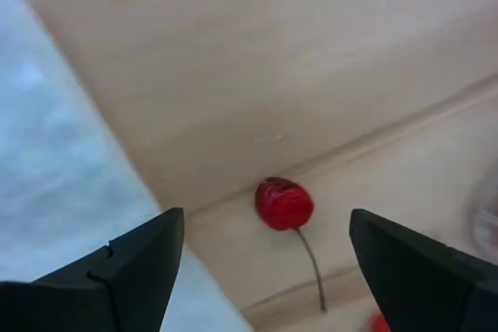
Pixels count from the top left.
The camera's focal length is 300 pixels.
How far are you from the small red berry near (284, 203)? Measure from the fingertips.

0.009 m

